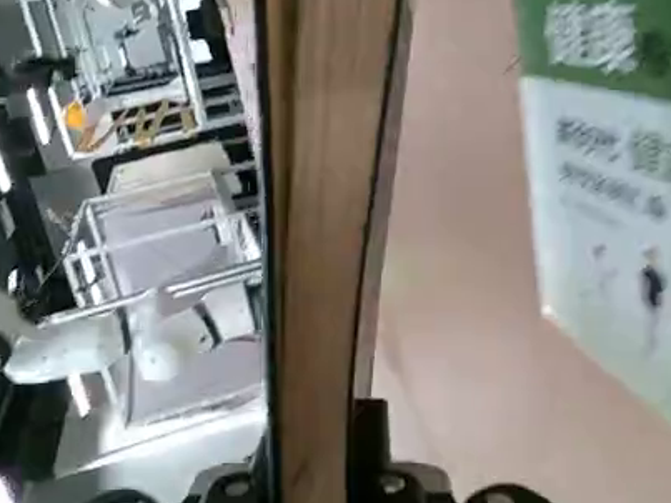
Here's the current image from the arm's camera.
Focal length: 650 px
How far away from the viewer does the point at x=432, y=487 sit?
=> 11.6 cm
which is nearer, the point at x=363, y=40 or the point at x=438, y=127
=> the point at x=363, y=40
Which one is more in the foreground, the point at x=322, y=355 or the point at x=628, y=24?
=> the point at x=322, y=355
What distance separates the point at x=503, y=405 from the camera?
=> 53.7 cm
Estimate the distance that separates the point at x=438, y=127 and the point at x=432, y=487.
=> 42.5 cm
How far away does the point at x=645, y=410 sit from the point where this was shot?
=> 33.8 cm
